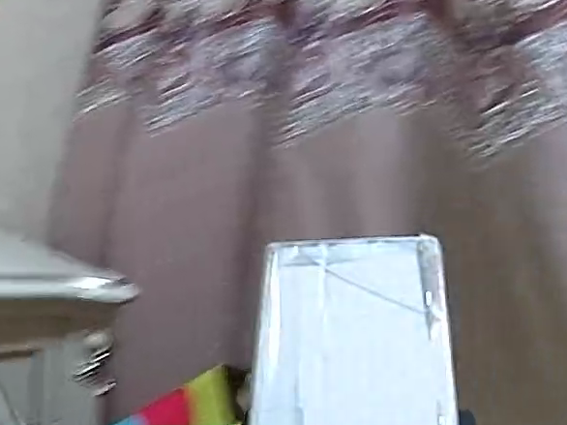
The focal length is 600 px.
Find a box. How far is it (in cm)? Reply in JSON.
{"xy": [354, 414], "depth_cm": 9.2}
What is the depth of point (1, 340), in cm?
60.2
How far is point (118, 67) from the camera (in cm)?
99.2
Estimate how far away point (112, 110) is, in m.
0.983
